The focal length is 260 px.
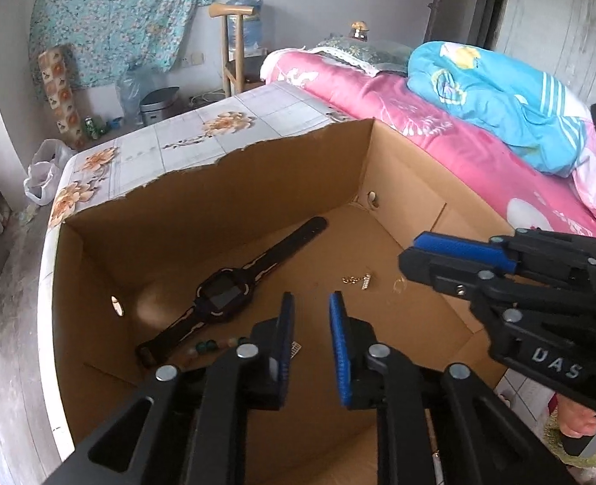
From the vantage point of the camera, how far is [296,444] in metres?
0.155

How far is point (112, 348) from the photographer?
5.85 inches

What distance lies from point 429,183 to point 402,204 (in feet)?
0.149

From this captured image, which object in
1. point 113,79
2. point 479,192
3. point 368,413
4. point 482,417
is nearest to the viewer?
point 482,417

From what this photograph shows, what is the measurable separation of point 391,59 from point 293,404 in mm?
871

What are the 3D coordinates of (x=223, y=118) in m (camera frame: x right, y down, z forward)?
(-0.153, -0.249, 0.472)

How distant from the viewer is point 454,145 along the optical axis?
36.9 cm

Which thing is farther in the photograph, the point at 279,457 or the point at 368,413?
the point at 368,413

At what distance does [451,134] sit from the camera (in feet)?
1.323

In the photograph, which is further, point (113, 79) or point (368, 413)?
point (113, 79)

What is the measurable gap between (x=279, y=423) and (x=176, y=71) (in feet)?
6.640

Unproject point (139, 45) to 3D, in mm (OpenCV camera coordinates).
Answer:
(-1068, -1292, 1124)

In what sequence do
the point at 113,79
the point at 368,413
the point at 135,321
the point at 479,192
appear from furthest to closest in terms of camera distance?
1. the point at 113,79
2. the point at 479,192
3. the point at 135,321
4. the point at 368,413

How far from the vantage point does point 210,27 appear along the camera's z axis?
4.240ft

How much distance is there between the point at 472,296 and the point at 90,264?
25.5cm

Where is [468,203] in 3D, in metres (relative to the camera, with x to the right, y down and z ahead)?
(0.134, -0.031, 0.175)

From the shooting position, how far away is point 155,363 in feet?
0.602

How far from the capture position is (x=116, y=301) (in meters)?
0.199

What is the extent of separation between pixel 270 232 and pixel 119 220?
15.3 cm

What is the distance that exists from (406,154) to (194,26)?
1.900m

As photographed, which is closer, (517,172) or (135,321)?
(135,321)

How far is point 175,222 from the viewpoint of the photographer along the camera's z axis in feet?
0.668

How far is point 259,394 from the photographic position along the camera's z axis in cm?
6.6
